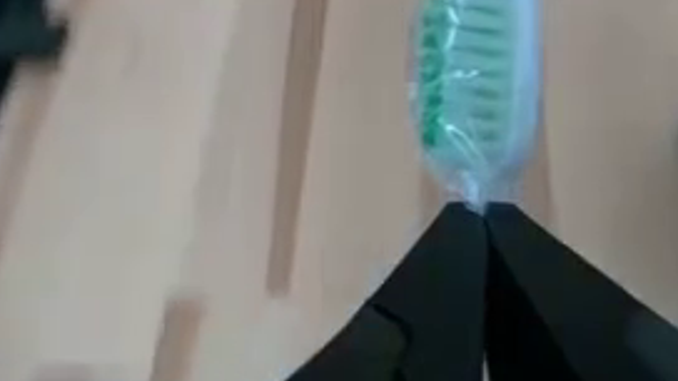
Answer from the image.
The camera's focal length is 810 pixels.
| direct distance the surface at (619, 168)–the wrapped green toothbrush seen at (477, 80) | 17.6 centimeters |
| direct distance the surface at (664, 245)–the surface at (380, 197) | 9.8 centimeters |
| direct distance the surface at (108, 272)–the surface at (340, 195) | 8.9 centimeters |
